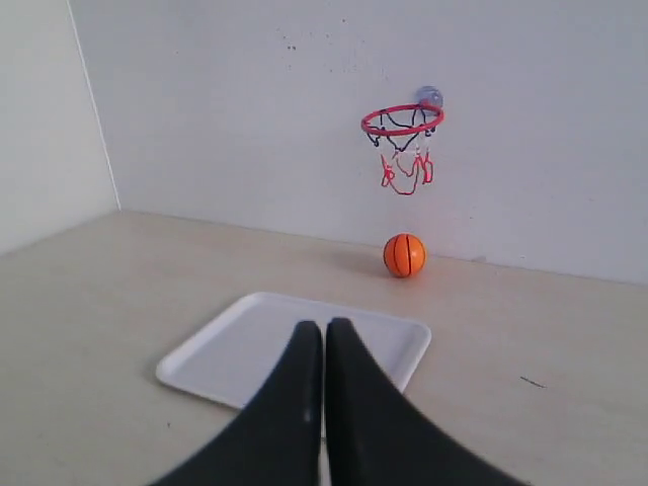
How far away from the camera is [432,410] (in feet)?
1.510

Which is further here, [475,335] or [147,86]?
[147,86]

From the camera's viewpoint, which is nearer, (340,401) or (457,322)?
(340,401)

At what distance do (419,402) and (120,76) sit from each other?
84.2 centimetres

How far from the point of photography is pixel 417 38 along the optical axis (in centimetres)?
65.6

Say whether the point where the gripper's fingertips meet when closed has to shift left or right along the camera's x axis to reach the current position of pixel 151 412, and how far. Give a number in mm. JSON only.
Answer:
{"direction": "left", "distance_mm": 168}

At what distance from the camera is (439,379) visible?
500mm

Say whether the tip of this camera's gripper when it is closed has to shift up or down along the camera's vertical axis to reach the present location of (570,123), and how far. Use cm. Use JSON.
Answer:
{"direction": "up", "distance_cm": 15.1}

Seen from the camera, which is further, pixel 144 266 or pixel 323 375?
pixel 144 266

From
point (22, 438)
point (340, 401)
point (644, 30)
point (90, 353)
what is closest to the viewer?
point (340, 401)

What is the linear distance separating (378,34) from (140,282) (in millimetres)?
511

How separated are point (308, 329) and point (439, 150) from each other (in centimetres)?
62.6

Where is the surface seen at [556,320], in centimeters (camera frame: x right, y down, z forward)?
(26.9, 11.2, 57.8)

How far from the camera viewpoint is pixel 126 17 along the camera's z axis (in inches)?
36.23

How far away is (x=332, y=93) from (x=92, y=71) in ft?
1.863

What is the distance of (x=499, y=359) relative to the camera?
1.708 feet

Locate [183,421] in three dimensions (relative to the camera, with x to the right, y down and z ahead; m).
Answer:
(-0.132, 0.189, 0.479)

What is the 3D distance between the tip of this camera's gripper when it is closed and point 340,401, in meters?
0.038

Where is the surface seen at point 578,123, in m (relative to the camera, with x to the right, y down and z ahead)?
(0.305, -0.119, 0.599)

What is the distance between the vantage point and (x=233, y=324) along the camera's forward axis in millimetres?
632

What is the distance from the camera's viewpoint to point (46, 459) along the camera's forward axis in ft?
1.478

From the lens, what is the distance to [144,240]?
0.960 meters

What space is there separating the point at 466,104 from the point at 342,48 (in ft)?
0.638

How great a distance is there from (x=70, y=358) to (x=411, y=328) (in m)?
0.407

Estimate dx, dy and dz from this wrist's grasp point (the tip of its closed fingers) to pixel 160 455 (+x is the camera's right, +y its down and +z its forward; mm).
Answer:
(-142, 172, 321)

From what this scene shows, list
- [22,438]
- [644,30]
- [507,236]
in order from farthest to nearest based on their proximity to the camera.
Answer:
[507,236]
[644,30]
[22,438]

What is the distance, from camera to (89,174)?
42.25 inches
